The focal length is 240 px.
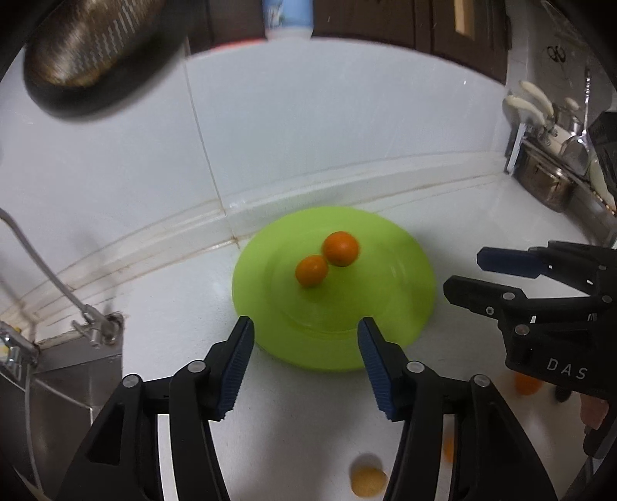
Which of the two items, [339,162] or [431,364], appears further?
[339,162]

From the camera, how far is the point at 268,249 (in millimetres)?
279

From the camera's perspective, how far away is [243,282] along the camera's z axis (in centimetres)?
24.5

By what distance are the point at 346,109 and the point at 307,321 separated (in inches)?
10.27

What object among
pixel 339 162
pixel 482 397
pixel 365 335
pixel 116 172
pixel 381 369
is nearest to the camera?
pixel 482 397

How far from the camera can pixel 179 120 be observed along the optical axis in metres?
0.20

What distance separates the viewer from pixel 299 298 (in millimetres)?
242

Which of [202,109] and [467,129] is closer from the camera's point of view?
[202,109]

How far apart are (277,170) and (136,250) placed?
22.1 cm

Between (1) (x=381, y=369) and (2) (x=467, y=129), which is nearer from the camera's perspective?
(1) (x=381, y=369)

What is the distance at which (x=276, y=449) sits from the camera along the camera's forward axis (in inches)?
5.79

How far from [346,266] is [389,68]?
275 millimetres

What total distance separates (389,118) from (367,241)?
7.40 inches

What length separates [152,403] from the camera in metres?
0.06

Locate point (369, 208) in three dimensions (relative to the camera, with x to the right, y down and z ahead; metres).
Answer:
(0.097, -0.081, 0.347)

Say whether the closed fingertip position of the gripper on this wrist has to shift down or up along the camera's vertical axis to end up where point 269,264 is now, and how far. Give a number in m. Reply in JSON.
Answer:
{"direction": "up", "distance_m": 0.032}

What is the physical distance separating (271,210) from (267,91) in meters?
0.15

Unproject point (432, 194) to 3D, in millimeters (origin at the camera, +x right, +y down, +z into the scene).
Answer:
(229, -121, 371)

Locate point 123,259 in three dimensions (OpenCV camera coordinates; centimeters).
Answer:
(-25.7, -0.2, 26.2)

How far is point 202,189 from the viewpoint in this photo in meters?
0.27

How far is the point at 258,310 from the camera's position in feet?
0.73

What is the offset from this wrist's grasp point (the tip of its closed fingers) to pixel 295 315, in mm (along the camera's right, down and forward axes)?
(-10, 18, 98)

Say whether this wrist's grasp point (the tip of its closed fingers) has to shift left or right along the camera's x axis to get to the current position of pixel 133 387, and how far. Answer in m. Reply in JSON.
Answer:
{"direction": "left", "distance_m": 0.062}

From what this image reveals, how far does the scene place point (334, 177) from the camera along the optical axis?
1.058 ft

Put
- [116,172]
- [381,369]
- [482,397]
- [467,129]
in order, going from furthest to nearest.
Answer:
[467,129] → [116,172] → [381,369] → [482,397]

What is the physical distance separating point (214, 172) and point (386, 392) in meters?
0.28

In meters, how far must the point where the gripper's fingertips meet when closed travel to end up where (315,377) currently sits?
0.09
